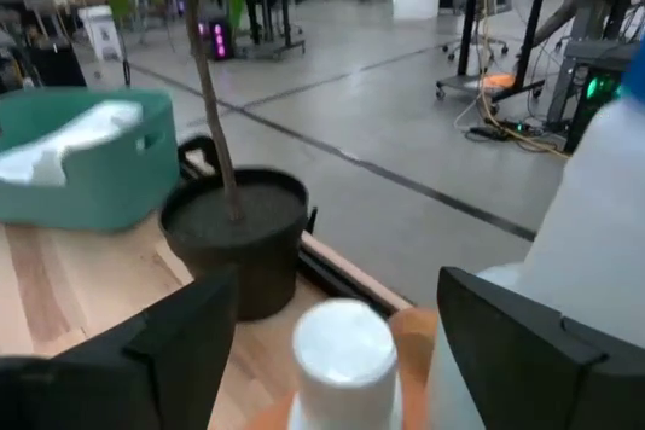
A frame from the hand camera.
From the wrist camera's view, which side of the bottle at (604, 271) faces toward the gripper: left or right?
left
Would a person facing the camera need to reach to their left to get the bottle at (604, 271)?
yes
